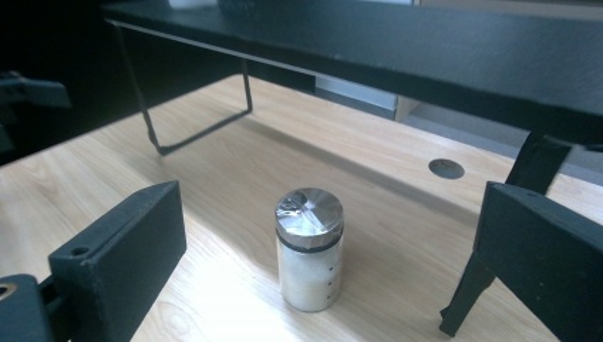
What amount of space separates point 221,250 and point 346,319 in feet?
0.622

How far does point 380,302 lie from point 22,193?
0.612 m

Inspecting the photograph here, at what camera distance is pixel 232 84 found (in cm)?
90.5

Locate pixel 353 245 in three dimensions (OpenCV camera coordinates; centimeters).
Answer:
(7.2, 10.4, 42.9)

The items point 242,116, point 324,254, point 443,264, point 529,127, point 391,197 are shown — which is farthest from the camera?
point 242,116

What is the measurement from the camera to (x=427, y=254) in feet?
1.359

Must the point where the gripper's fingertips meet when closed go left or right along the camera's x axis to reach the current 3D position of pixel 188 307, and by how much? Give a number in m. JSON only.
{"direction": "left", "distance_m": 0.142}

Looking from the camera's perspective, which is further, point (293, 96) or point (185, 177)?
point (293, 96)

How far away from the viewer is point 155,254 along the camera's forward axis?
3.10 inches

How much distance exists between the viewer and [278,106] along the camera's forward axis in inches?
31.14

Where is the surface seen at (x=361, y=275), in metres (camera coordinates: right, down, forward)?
(0.077, 0.133, 0.392)

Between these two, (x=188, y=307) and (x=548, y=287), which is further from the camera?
(x=188, y=307)

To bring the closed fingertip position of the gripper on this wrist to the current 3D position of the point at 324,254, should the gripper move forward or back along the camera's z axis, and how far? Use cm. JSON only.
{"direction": "forward", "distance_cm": 19.9}

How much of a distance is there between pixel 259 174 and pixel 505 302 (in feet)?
1.319

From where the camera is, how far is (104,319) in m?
0.061

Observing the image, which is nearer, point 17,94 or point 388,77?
point 388,77

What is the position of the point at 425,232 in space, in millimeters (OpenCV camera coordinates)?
(179, 89, 445)

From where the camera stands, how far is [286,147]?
24.94 inches

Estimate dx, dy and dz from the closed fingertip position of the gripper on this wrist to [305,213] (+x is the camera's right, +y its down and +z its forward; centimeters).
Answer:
(-0.5, 3.6, 20.4)

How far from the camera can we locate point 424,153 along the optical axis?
61.0cm

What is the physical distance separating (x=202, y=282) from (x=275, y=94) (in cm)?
58.3

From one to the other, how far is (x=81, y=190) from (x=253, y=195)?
304 mm

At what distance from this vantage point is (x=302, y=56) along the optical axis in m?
0.288

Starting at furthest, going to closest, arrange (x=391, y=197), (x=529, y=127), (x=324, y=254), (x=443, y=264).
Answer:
(x=391, y=197) > (x=443, y=264) > (x=324, y=254) > (x=529, y=127)

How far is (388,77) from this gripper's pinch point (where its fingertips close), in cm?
16.7

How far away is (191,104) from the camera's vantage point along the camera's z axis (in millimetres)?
805

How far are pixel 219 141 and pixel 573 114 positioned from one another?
58.0 centimetres
